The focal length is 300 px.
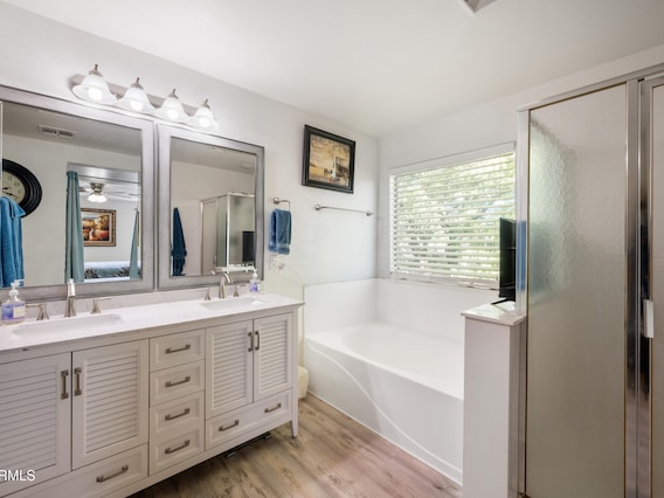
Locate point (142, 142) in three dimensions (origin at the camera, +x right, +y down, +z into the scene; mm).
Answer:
(-1225, -688, 1914)

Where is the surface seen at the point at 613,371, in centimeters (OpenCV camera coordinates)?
(121, 53, 133)

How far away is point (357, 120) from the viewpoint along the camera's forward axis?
3.06 meters

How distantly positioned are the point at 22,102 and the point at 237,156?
120 centimetres

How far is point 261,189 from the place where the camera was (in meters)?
2.50

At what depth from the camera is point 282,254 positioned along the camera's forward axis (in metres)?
2.62

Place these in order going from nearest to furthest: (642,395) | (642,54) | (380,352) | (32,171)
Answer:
(642,395), (32,171), (642,54), (380,352)

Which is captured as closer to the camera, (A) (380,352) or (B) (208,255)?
(B) (208,255)

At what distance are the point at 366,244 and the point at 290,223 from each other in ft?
3.80

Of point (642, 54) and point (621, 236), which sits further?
point (642, 54)

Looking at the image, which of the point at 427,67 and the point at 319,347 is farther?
the point at 319,347

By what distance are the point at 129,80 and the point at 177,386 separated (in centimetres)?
188

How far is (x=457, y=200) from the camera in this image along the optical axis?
2.85m

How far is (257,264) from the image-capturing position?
8.19ft

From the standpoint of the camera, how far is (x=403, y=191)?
3.34 metres

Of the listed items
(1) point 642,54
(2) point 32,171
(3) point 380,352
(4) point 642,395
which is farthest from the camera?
(3) point 380,352

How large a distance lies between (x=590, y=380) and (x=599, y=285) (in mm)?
427

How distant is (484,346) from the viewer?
1507mm

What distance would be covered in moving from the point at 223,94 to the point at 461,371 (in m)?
2.91

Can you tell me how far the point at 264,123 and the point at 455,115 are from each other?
1759 millimetres

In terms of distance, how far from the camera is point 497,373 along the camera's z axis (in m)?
1.45

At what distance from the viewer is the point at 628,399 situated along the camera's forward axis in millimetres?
1283

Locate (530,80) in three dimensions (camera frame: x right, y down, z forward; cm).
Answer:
(148, -127, 229)
